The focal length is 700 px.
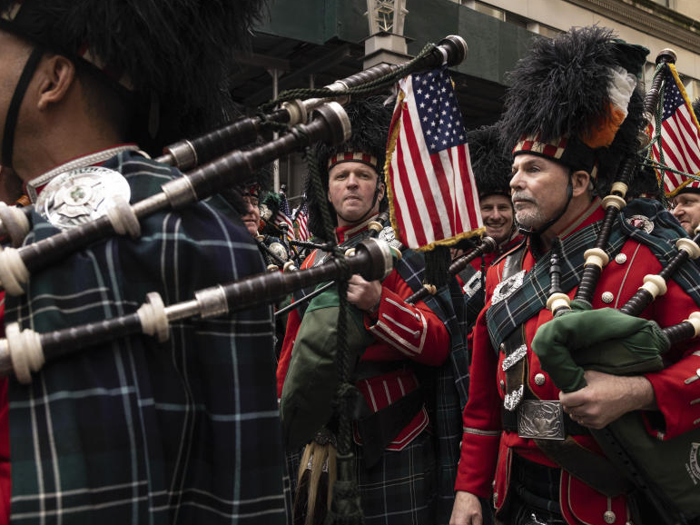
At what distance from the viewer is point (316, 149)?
4.36 metres

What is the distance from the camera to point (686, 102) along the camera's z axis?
388 cm

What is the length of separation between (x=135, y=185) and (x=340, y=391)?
66cm

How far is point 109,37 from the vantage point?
60.6 inches

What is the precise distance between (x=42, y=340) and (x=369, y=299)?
187 cm

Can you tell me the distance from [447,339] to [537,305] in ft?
2.40

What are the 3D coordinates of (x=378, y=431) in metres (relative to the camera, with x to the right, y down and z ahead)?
(0.13, 0.78, 3.23)

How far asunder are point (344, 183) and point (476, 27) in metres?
11.4

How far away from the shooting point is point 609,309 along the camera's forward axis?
2.25 m

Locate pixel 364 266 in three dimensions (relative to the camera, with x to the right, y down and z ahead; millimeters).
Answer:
(32, 9, 1554)

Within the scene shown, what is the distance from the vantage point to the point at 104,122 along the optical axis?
1.63 metres

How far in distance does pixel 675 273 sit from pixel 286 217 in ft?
15.9

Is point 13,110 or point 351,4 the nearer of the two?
point 13,110

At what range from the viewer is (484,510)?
3073mm

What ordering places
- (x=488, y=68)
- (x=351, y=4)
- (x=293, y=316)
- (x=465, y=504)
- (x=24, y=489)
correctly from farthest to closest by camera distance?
(x=488, y=68), (x=351, y=4), (x=293, y=316), (x=465, y=504), (x=24, y=489)

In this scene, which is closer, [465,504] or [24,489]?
[24,489]

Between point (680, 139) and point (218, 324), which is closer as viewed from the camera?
point (218, 324)

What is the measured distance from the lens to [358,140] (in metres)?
4.16

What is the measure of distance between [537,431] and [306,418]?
0.96m

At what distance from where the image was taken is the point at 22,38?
5.17 ft

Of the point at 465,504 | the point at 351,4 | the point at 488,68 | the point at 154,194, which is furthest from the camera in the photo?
the point at 488,68

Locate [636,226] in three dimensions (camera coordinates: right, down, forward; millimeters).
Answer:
(1194, -149, 2902)

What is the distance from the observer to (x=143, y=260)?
138 cm
